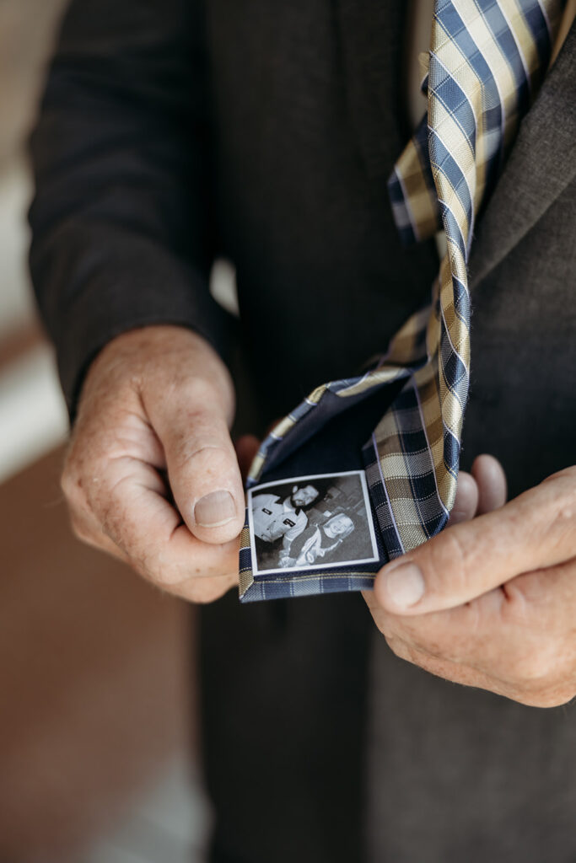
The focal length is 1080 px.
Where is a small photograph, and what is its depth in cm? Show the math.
Position in the image: (312, 522)
Endpoints: (251, 533), (370, 513)
Span in pixels = sqrt((370 - 251)^2 + (533 - 513)^2) = 121 px
True span: about 4.8 cm
Depth = focal length * true span / span in pixels = 1080 * 4.8 / 121 = 42.8 cm
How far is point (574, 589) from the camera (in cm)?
39.8
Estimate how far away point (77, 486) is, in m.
0.493
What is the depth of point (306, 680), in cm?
63.9
